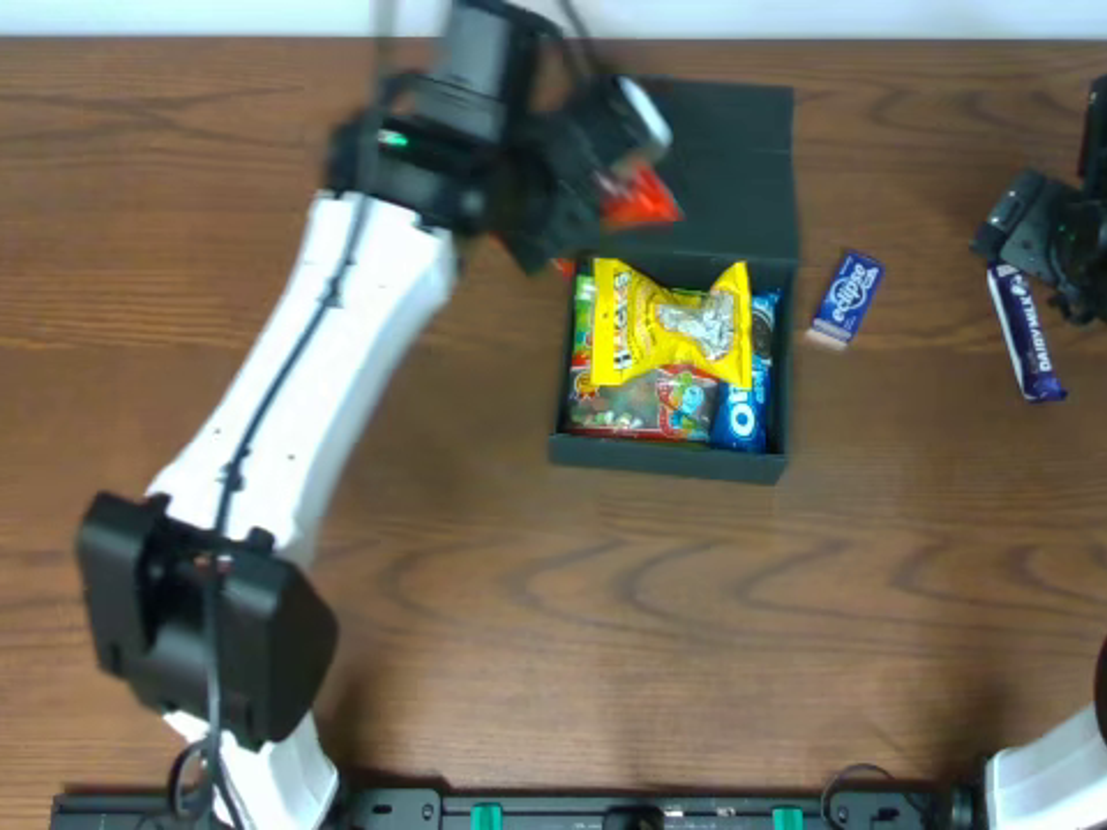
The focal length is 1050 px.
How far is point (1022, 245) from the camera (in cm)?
74.3
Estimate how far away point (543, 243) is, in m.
0.694
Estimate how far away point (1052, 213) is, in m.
0.736
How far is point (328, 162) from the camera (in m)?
0.540
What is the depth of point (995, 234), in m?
0.772
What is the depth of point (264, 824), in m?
0.638
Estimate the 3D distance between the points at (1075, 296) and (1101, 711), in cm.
33.6
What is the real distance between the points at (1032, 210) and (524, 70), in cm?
38.2
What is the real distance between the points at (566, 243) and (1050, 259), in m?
0.333
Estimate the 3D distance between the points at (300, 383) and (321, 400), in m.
0.012
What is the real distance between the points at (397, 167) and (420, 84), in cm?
7.6
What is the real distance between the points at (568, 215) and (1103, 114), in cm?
33.2
